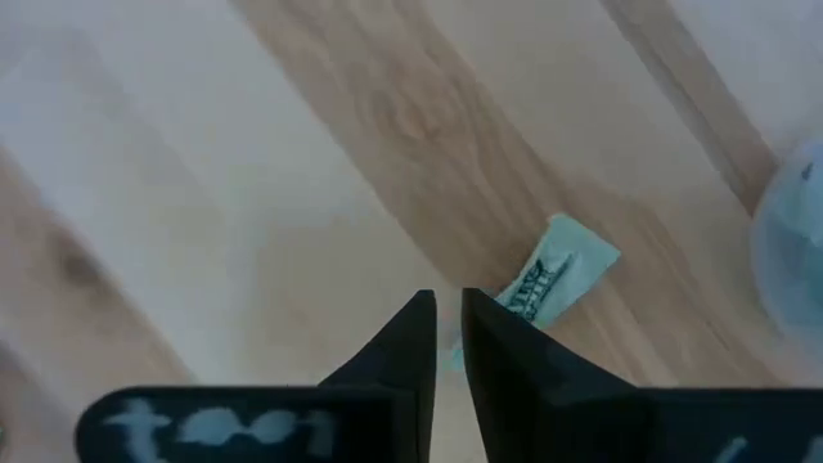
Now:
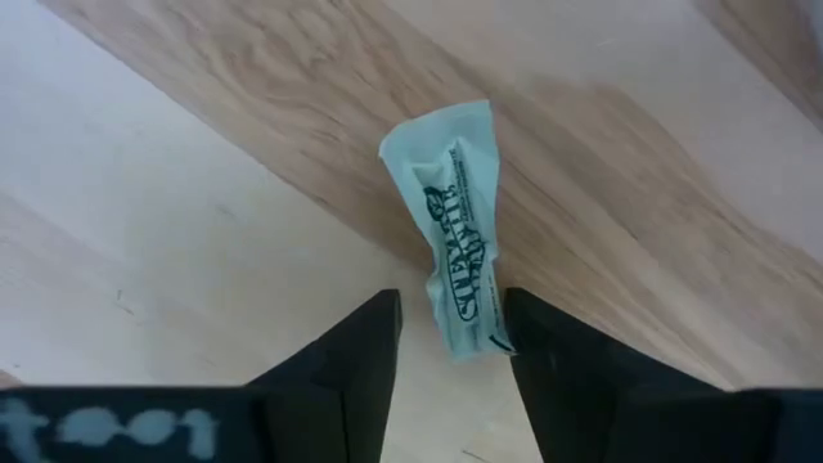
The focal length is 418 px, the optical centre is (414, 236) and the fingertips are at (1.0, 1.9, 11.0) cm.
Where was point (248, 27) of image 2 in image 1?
[397, 96]
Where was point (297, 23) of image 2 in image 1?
[431, 103]
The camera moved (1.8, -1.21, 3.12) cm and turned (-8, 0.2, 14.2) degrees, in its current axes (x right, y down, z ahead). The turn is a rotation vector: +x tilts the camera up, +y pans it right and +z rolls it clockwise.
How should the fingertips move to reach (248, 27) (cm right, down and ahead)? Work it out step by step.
Same point in image 1: (397, 96)
Lens distortion: small
Without the rotation = (397, 96) rotated by (8, -0.2, -14.2) degrees = (351, 37)
Disparity in x = 351 - 248 = 103 px
Pixels from centre = 351 - 414 = -63 px
Depth = (focal length * move right - pixels from centre * move ahead) / disparity = (418 * 1.8 - (-63) * 3.12) / 103 = (752.4 - (-196.56)) / 103 = 948.96 / 103 = 9.2 cm
Right of the camera = (x - centre x) * depth / focal length = (248 - 414) * 9.2 / 418 = -3.7 cm
Down from the camera = (y - centre y) * depth / focal length = (27 - 236) * 9.2 / 418 = -4.6 cm
Offset = (right, down, depth) - fingertips = (-3.7, -4.6, 9.2) - (1.0, 1.9, 11.0) = (-4.7, -6.5, -1.8) cm
Between the fingers? no
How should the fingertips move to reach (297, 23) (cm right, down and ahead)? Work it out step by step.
Same point in image 1: (431, 103)
Lens distortion: small
Without the rotation = (431, 103) rotated by (8, -0.2, -14.2) degrees = (388, 36)
Disparity in x = 388 - 297 = 91 px
Pixels from centre = 388 - 414 = -26 px
Depth = (focal length * move right - pixels from centre * move ahead) / disparity = (418 * 1.8 - (-26) * 3.12) / 91 = (752.4 - (-81.12)) / 91 = 833.52 / 91 = 9.2 cm
Right of the camera = (x - centre x) * depth / focal length = (297 - 414) * 9.2 / 418 = -2.6 cm
Down from the camera = (y - centre y) * depth / focal length = (23 - 236) * 9.2 / 418 = -4.7 cm
Offset = (right, down, depth) - fingertips = (-2.6, -4.7, 9.2) - (1.0, 1.9, 11.0) = (-3.6, -6.6, -1.8) cm
Between the fingers? no
